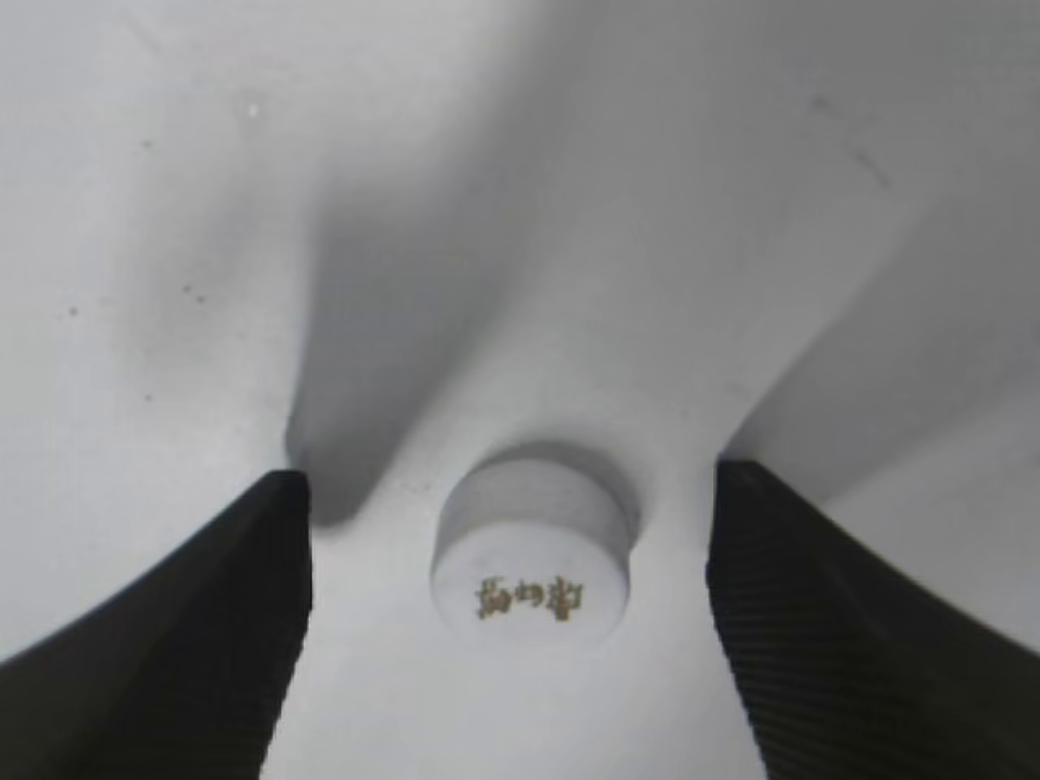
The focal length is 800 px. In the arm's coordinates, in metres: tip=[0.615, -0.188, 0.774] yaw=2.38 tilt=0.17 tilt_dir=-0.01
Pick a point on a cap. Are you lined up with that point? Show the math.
Cap: at (533, 553)
Going straight down, the gripper lands at: (516, 527)
Gap right in the image ≈ 0.003 m
Gap up in the image ≈ 0.004 m
Image right, in the arm's axes = (cos(yaw), sin(yaw)) = (cos(2.38), sin(2.38)) = (-0.724, 0.690)
Image up, in the arm's axes = (-sin(yaw), cos(yaw)) = (-0.690, -0.724)
Move = gap right · image right + gap up · image up = 0.003 · (-0.724, 0.690) + 0.004 · (-0.690, -0.724) = (-0.005, -0.001) m
Target = tip + move = (0.615, -0.188) + (-0.005, -0.001) = (0.610, -0.189) m
Length of the move = √((-0.005)² + (-0.001)²) = 0.005 m
Lined up (within 0.02 m)? 0.005 < 0.02, so yes
